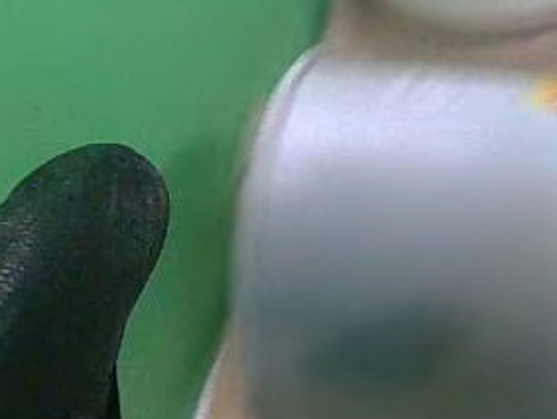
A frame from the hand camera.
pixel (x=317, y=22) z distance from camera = 29.9 centimeters.
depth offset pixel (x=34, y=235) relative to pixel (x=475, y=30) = -20.1 centimeters.
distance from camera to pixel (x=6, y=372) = 6.9 centimeters.
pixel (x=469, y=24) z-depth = 27.6 centimeters.
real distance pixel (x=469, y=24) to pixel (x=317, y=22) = 5.8 centimeters.
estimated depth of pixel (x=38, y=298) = 7.3 centimeters.
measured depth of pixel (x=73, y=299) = 7.8 centimeters.
